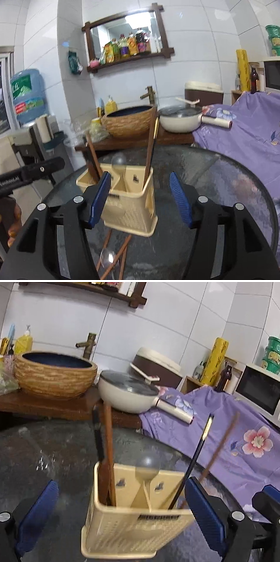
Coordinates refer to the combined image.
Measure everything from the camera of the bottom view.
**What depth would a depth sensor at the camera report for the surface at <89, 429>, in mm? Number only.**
582

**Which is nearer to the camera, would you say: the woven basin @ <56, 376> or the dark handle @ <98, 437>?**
dark handle

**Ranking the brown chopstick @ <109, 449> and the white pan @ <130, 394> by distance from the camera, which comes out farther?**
white pan

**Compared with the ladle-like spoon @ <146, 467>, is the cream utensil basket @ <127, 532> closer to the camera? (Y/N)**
Y.

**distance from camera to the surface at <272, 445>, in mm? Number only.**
665

